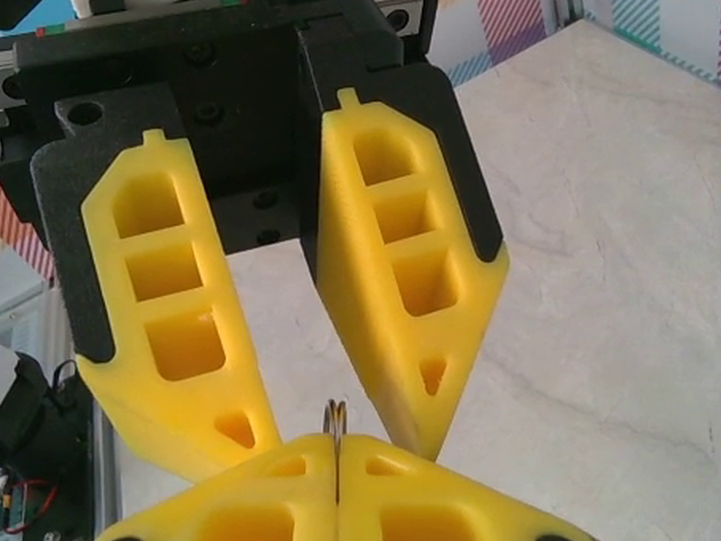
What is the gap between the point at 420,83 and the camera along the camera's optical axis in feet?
0.392

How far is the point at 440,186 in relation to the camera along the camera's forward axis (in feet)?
0.372

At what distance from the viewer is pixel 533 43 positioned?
0.887m

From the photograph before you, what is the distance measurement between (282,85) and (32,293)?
2.734ft

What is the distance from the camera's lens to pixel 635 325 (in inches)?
20.02

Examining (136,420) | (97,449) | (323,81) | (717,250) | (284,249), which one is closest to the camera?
(136,420)

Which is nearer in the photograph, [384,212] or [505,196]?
[384,212]

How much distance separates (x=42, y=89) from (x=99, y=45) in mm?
14

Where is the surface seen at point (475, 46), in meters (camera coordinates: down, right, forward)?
(-0.309, 0.158, 0.854)

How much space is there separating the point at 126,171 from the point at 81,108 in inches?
0.76

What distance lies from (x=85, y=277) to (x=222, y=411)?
0.030 m

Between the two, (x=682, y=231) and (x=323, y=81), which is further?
(x=682, y=231)

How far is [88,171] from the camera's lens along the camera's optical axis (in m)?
0.103

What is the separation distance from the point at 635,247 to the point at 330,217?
0.494 metres

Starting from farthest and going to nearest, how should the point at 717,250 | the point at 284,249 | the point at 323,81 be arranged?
1. the point at 284,249
2. the point at 717,250
3. the point at 323,81

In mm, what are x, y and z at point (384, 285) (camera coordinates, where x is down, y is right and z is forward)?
(2, 4, 106)

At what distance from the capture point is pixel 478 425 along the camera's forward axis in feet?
1.637

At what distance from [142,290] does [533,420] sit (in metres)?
0.434

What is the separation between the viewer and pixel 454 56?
85.3cm

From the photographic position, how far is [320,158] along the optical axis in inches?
4.83

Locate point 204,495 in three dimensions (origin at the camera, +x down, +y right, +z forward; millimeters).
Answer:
(26, -18, 73)

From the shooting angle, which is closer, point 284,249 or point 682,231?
point 682,231

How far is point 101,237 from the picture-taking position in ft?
0.322
